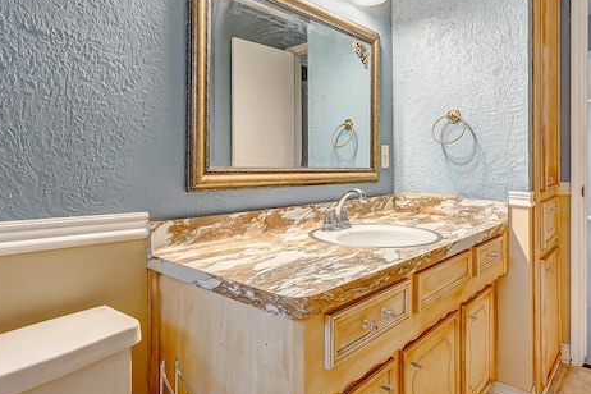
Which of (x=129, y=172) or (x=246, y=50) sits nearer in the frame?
(x=129, y=172)

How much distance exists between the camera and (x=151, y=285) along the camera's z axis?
109cm

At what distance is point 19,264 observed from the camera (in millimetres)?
901

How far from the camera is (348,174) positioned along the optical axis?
5.67 ft

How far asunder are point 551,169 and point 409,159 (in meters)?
0.70

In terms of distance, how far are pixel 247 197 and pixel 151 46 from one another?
54 cm

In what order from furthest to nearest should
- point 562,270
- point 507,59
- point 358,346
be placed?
point 562,270, point 507,59, point 358,346

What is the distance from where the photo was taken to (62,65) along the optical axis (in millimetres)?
934

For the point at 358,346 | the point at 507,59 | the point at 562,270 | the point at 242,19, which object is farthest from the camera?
the point at 562,270

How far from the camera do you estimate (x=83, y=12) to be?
96cm

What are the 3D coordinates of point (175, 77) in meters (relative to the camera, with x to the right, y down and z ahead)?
(-0.34, -0.34, 1.14)

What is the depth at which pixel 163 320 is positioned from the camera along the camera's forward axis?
1.08 metres

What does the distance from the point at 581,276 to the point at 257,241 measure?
1862mm

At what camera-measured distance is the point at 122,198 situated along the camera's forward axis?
1.05 meters

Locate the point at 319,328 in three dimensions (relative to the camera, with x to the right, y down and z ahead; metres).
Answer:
(0.05, 0.25, 0.78)

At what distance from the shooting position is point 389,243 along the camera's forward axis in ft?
4.72

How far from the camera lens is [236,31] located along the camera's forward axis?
1287mm

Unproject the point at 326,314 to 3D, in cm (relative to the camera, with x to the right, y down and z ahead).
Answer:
(7, 23, 79)

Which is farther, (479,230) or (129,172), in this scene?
(479,230)

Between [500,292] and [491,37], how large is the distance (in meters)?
1.13

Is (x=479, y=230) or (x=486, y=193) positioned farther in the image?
(x=486, y=193)

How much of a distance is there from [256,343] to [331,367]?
0.53ft

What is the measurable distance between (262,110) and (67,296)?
2.63 feet
